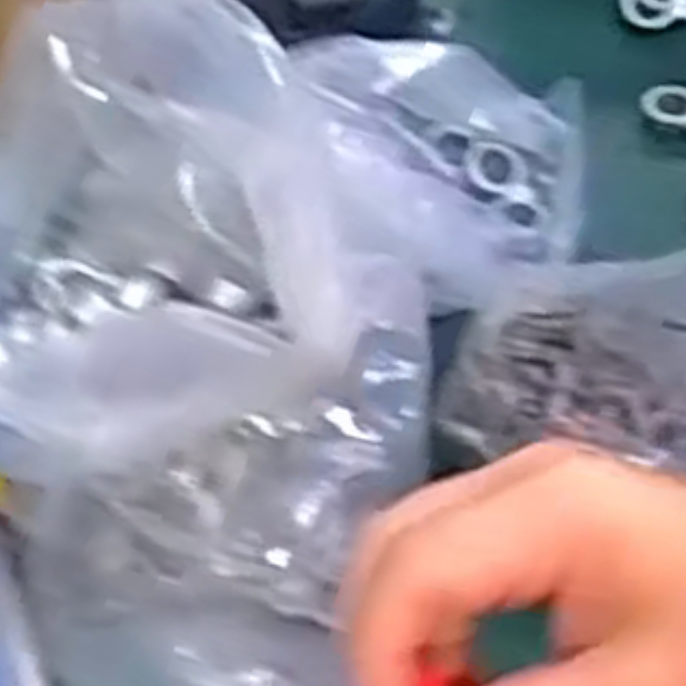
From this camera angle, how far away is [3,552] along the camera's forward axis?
1.729 ft

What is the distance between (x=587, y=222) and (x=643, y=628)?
29.3cm

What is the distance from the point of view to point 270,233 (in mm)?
461

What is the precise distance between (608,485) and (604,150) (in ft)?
1.075

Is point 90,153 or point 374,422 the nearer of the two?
point 374,422

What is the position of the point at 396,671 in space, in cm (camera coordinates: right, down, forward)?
(1.2, 7.4, 35.8)

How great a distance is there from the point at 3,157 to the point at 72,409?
166mm

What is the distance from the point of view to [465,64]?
605 mm

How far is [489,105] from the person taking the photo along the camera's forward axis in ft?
2.054

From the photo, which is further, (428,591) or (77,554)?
(77,554)

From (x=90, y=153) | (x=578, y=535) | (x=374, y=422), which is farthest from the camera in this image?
(x=90, y=153)

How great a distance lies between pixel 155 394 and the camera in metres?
0.470

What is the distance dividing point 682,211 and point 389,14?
190 millimetres

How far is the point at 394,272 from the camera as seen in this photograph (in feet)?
1.657

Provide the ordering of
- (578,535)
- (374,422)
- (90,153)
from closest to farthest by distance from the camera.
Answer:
(578,535) < (374,422) < (90,153)

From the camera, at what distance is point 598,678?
34.8 cm

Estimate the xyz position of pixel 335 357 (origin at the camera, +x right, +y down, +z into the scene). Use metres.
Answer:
(-0.002, 0.004, 0.473)

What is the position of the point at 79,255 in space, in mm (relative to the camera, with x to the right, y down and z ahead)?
(-103, -34, 605)

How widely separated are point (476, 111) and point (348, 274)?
17.0cm

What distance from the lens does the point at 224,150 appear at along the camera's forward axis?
1.545ft

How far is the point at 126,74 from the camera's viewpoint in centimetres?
54.6

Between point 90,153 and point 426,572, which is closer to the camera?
point 426,572

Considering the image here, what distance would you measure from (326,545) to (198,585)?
0.143ft
